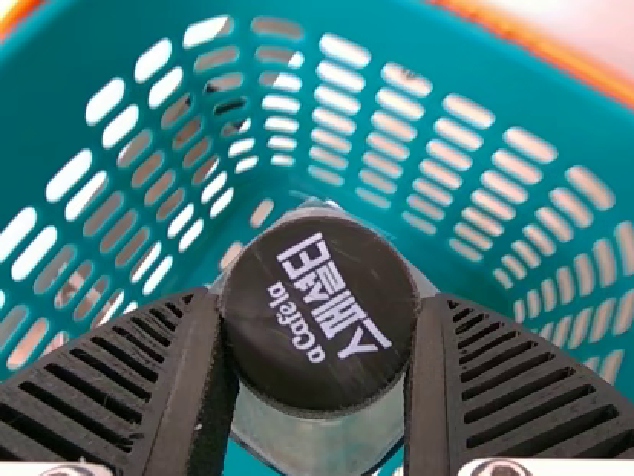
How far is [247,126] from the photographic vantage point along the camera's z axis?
360 millimetres

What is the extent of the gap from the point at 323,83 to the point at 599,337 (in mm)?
187

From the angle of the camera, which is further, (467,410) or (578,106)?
(578,106)

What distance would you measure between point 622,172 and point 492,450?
211 mm

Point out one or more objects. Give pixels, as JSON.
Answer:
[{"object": "black-capped bottle", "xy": [317, 449]}]

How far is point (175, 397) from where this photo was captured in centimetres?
9.3

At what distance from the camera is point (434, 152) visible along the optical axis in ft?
1.063

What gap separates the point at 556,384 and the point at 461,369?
1.5cm

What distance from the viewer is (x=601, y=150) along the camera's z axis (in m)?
0.254

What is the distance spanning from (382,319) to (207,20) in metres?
0.218

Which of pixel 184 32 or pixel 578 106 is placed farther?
pixel 184 32

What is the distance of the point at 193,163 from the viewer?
1.124ft

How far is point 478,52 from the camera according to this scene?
257 mm

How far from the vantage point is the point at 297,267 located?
120 millimetres

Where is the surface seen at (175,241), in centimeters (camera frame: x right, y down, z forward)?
(-8.3, 0.2, 36.2)

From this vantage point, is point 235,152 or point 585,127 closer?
point 585,127

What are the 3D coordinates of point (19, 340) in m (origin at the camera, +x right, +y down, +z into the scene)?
(-0.136, 0.047, 0.281)

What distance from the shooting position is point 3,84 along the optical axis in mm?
215
